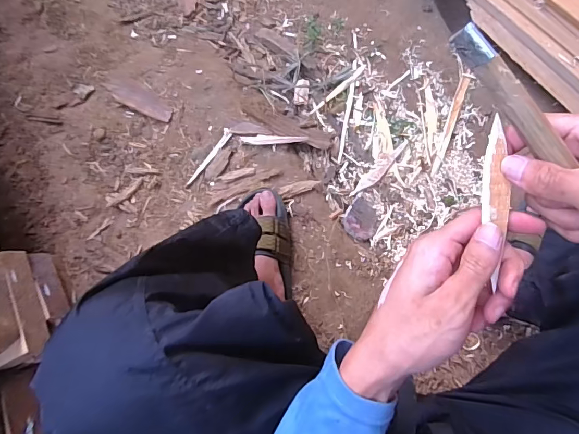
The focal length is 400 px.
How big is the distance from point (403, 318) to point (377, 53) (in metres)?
0.729

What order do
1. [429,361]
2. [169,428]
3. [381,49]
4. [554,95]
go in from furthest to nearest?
[381,49], [554,95], [169,428], [429,361]

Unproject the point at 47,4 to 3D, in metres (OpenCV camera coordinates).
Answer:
(-0.566, -0.507, 0.988)

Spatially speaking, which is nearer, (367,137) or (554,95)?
(554,95)

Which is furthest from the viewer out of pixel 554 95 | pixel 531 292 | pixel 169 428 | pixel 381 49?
pixel 381 49

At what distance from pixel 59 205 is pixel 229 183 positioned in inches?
13.39

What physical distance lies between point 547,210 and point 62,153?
2.921ft

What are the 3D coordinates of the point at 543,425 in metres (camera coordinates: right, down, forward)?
(0.251, 0.204, 0.392)

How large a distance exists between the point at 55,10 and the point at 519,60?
40.74 inches

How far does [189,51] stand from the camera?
0.924 metres

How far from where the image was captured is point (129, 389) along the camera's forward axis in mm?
283

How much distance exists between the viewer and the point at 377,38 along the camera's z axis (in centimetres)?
83.7

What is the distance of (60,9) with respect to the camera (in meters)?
0.989

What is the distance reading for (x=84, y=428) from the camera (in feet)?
0.941

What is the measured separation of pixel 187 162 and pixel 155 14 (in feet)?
1.376

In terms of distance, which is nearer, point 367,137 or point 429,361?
point 429,361

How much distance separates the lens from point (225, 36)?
3.061 feet

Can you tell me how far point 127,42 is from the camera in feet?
3.141

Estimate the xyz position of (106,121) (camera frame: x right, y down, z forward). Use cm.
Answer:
(-37.7, -20.5, 88.7)

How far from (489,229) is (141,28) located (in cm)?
97.4

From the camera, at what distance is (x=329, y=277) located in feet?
2.458

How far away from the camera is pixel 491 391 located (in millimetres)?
459

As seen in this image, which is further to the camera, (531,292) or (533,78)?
(533,78)
